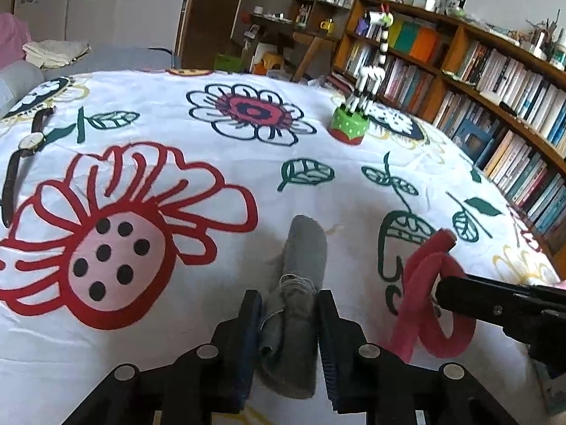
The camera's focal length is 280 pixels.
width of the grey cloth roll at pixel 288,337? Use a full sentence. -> The width of the grey cloth roll at pixel 288,337 is 2.2 cm.
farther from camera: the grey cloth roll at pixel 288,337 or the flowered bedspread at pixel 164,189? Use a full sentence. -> Of the grey cloth roll at pixel 288,337 and the flowered bedspread, the one farther from the camera is the flowered bedspread.
